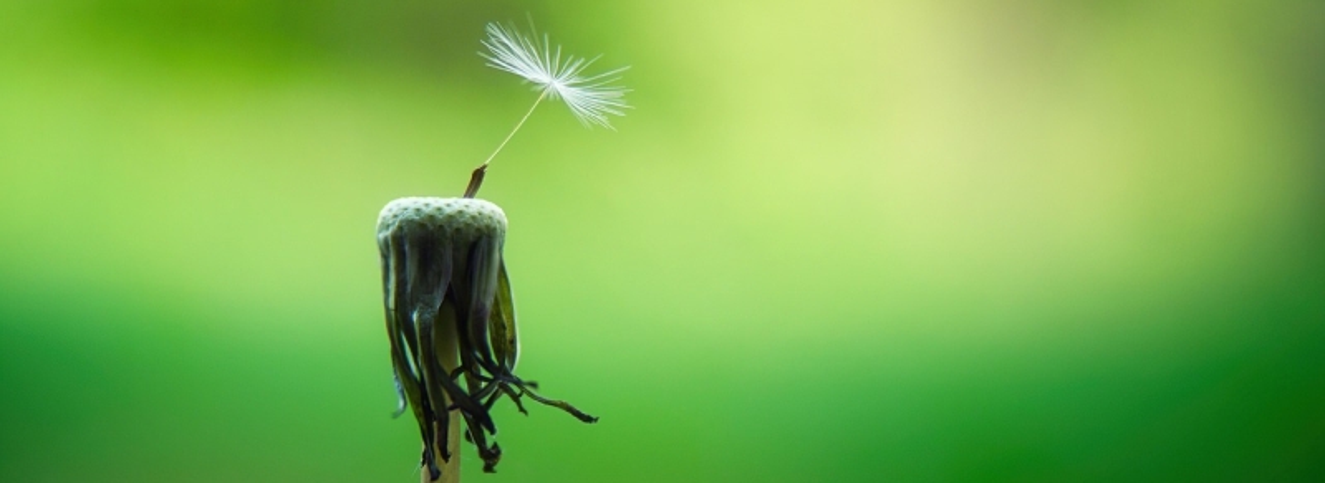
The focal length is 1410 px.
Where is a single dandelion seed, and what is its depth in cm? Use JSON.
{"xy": [554, 76], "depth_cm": 8.7}
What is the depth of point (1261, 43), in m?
0.10
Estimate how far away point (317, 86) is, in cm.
9.0
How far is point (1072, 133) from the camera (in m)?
0.10
